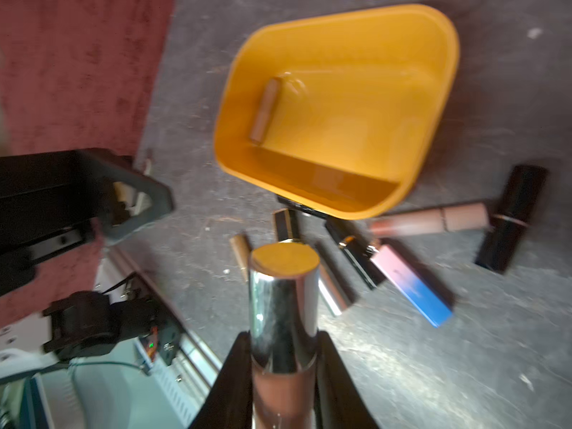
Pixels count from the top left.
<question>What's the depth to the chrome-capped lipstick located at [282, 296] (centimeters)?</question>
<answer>The camera is 6.8 centimeters from the chrome-capped lipstick located at [282, 296].</answer>
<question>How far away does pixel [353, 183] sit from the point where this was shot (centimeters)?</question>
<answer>Roughly 26.3 centimeters from the viewpoint.</answer>
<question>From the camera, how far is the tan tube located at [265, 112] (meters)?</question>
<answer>It's roughly 0.323 meters from the lens.</answer>
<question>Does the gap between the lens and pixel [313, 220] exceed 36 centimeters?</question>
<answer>no</answer>
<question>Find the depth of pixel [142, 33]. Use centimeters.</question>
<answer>It's roughly 57.3 centimeters from the lens.</answer>
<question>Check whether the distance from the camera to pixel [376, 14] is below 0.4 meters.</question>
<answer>yes</answer>
